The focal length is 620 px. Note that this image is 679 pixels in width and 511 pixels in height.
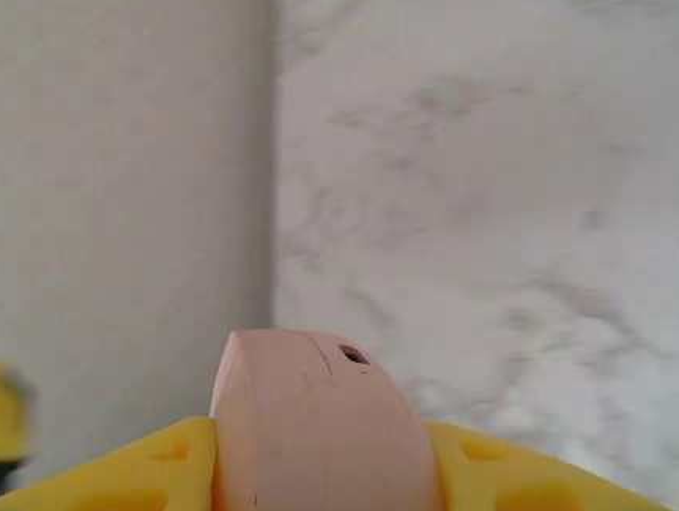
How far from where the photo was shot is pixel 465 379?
1.423ft

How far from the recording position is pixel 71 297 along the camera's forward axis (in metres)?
0.696

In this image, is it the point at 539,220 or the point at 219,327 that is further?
the point at 219,327

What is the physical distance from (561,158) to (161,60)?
0.544 metres

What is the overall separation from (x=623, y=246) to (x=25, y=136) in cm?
61.8

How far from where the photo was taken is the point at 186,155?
75.2cm

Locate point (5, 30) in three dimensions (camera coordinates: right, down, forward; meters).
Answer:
(-0.370, -0.248, 0.651)

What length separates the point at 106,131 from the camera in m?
0.706

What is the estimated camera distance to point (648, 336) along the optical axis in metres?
0.309

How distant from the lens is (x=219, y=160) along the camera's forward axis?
0.773 metres

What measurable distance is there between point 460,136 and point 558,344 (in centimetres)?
15.8

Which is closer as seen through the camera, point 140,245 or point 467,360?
point 467,360

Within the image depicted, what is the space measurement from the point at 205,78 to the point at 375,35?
306mm

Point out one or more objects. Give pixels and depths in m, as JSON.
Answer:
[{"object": "case", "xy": [312, 448], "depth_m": 0.072}]

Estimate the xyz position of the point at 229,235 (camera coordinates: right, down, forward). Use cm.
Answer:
(-14.1, -2.6, 78.2)

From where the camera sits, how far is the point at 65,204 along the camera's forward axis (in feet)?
2.259

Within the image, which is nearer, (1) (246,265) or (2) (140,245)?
(2) (140,245)

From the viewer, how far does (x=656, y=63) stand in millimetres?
299
